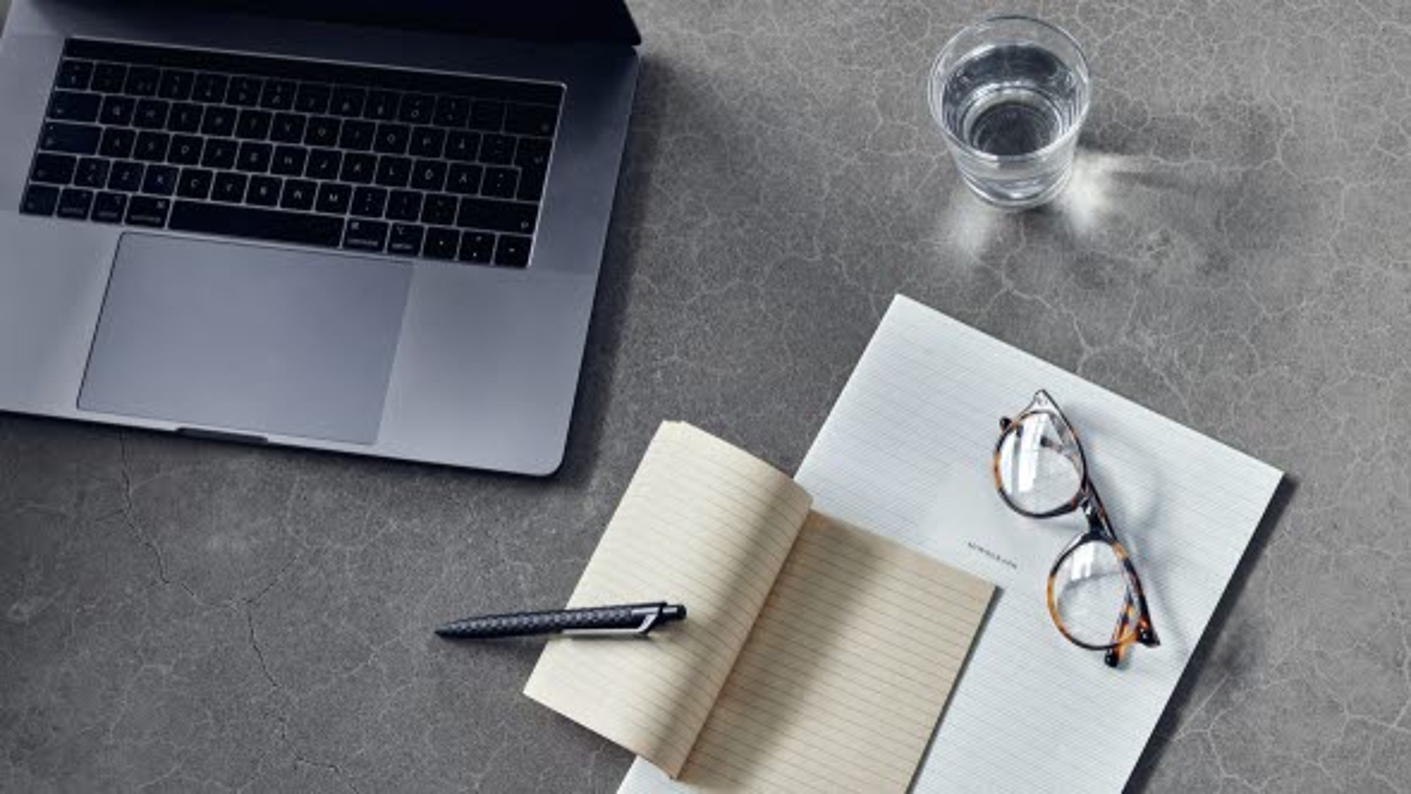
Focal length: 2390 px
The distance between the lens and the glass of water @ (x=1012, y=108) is 130 centimetres.
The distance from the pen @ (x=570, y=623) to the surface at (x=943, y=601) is 19 centimetres.
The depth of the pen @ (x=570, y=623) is 124 centimetres.
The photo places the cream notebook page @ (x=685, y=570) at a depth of 123 centimetres.
